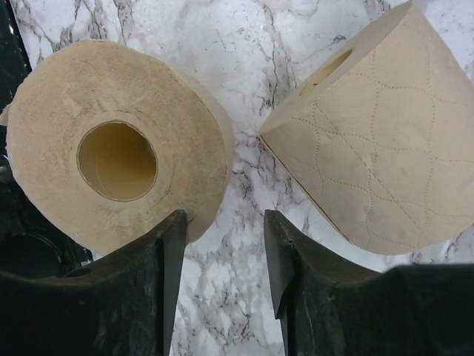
### What's the along-axis gap between the gripper tips and the tan-brown paper roll at (x=119, y=141), in centimeters? Digits only.
3.8

